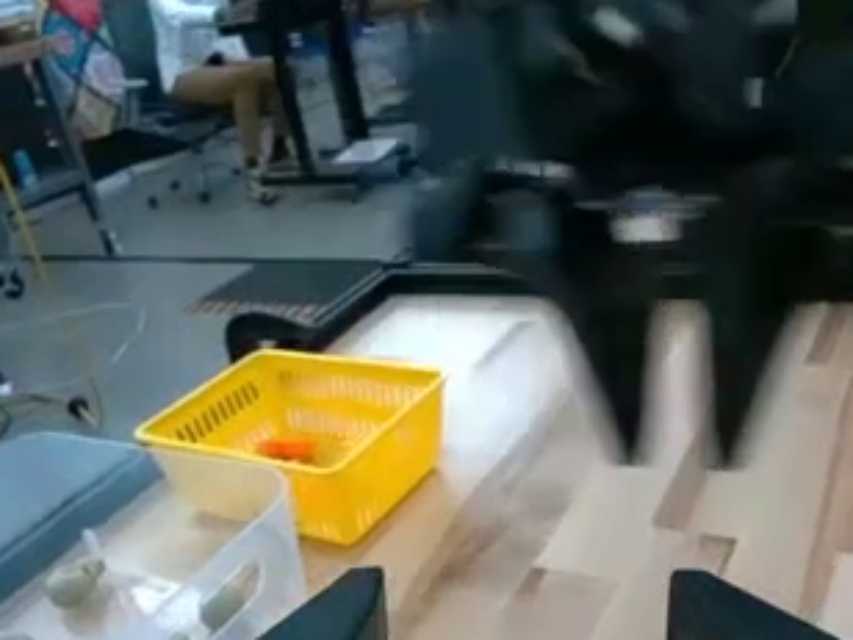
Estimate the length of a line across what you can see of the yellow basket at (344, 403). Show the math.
True span ≈ 17.2 cm
Opposite edges: (137, 429), (437, 460)
Span in the image = √((437 − 137)² + (460 − 429)²) = 302 px
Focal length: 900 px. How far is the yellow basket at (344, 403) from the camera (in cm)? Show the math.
Distance from the camera = focal length × true span ÷ span in the image = 900 × 17.2 ÷ 302 = 51.3 cm
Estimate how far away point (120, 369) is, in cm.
320.6
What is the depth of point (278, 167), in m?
4.842
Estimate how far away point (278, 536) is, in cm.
37.5
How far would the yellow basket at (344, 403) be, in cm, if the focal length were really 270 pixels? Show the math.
Distance from the camera = focal length × true span ÷ span in the image = 270 × 17.2 ÷ 302 = 15.4 cm
